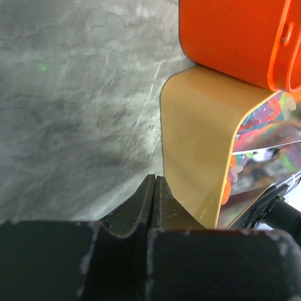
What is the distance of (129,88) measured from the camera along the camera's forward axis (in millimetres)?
123

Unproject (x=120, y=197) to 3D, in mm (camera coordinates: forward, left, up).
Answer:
(163, 19, -31)

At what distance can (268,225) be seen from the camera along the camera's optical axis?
0.51m

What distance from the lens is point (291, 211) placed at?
482 millimetres

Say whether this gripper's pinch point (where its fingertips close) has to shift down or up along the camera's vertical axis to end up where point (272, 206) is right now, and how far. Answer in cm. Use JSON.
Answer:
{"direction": "down", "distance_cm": 9.8}

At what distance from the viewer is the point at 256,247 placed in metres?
0.03

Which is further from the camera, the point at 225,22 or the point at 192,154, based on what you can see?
the point at 192,154

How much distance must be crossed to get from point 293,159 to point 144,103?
127mm

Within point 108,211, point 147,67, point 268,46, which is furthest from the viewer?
point 108,211

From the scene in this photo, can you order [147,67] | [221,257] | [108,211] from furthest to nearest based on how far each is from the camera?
[108,211] > [147,67] > [221,257]

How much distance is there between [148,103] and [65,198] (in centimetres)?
6.8

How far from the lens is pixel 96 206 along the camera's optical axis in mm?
152

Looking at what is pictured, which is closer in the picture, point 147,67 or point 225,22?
point 225,22

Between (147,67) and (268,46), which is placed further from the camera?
(147,67)

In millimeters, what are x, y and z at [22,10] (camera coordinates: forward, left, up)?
(80, 40, 44)

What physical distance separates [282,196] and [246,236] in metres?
0.63

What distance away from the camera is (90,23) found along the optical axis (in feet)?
0.31

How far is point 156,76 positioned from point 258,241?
0.368ft

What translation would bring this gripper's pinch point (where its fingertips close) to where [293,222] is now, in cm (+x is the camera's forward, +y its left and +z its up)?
(31.7, -27.9, -12.4)

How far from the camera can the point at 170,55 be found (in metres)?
0.13

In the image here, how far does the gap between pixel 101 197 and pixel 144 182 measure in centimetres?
3.5

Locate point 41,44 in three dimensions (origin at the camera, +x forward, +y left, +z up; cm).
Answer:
(8.8, 3.8, 3.7)

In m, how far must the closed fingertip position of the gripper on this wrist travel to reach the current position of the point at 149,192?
0.04

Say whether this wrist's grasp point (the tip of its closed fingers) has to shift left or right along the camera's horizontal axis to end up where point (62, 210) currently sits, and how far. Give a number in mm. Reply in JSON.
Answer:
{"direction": "left", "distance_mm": 51}

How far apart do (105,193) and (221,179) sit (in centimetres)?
6.9

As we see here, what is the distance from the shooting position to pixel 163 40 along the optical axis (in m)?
0.12

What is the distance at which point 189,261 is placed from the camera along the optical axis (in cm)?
3.0
